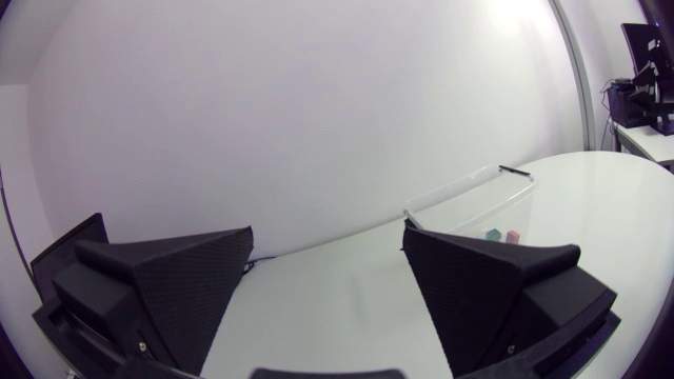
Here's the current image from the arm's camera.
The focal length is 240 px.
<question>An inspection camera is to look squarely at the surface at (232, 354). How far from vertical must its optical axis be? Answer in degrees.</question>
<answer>0°</answer>
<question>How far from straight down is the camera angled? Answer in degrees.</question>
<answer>74°</answer>
